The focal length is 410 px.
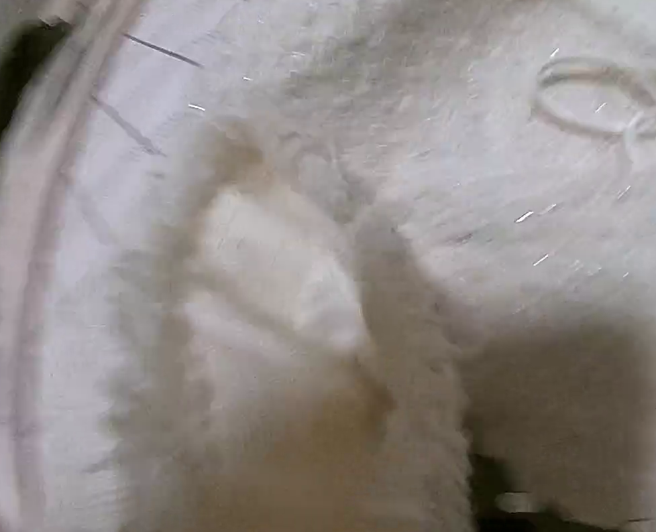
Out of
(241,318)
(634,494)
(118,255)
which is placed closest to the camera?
(634,494)

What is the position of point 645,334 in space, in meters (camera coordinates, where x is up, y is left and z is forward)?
(-0.016, -0.083, 0.085)

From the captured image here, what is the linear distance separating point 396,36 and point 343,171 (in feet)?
0.21

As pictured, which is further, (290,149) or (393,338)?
(290,149)

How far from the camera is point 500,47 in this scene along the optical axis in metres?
0.13

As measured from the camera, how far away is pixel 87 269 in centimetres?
19.0

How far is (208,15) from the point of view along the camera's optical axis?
20.4 cm

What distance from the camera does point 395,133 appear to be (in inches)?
5.26

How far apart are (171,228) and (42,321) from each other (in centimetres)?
12.1

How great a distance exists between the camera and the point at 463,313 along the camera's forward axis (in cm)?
11.0

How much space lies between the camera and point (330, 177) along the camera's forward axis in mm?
139

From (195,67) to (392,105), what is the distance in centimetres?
11.8

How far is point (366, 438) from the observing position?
9.5cm

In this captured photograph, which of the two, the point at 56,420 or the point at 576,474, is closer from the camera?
the point at 576,474

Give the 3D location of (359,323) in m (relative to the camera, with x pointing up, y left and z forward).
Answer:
(-0.015, -0.008, 0.105)

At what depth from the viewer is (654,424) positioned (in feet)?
0.26

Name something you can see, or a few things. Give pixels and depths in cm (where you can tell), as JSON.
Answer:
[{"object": "looped embroidered motif", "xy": [612, 104]}, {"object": "sweater", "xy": [296, 366], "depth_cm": 11.1}]

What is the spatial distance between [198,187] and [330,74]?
0.07 metres
